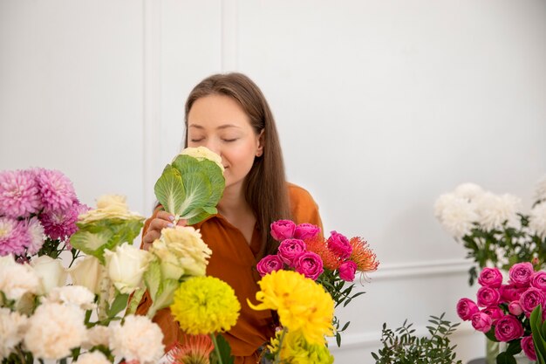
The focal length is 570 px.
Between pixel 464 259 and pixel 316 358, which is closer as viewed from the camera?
pixel 316 358

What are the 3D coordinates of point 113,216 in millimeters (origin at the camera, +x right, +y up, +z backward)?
(-145, -32, -523)

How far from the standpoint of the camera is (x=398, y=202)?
2.19 metres

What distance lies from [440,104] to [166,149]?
1.11 metres

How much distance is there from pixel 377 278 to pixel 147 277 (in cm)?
171

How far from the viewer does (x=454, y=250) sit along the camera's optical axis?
2.31 metres

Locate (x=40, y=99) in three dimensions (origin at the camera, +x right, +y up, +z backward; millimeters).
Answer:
(-674, 240, -1662)

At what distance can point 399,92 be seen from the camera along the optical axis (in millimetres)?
2160

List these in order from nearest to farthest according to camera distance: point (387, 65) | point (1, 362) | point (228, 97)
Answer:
point (1, 362) < point (228, 97) < point (387, 65)

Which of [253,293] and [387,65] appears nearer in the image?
[253,293]

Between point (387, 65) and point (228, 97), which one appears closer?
point (228, 97)

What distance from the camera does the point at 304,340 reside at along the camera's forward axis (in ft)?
1.89

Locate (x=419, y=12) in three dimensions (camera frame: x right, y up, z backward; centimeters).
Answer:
(56, 65, -219)

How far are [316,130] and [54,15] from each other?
91cm

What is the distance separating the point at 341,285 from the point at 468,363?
1.37 m

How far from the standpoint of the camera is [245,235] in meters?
1.42

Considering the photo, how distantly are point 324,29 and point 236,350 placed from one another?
1184mm

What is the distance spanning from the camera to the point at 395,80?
215 centimetres

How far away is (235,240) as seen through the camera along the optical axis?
1.38m

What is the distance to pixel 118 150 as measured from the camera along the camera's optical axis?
1.76 m

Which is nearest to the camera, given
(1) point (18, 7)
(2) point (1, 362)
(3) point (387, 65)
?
(2) point (1, 362)

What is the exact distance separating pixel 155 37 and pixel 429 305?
1443 millimetres

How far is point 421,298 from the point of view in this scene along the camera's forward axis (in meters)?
2.25
